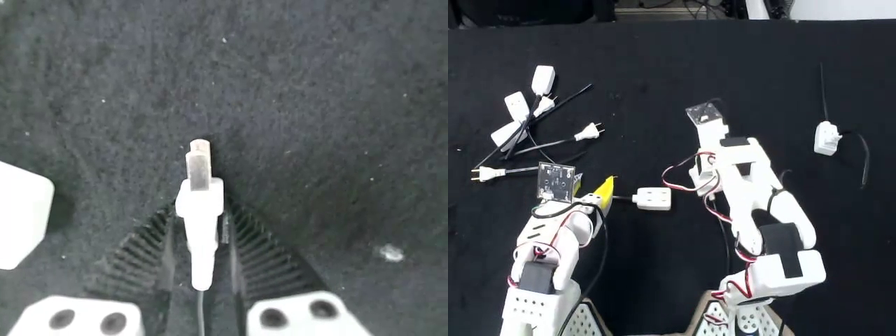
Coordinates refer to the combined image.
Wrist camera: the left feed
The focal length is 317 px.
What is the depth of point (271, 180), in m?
0.114
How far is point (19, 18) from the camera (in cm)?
9.7
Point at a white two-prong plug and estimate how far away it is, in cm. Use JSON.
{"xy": [199, 203], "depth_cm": 10.1}
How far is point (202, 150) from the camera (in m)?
0.104
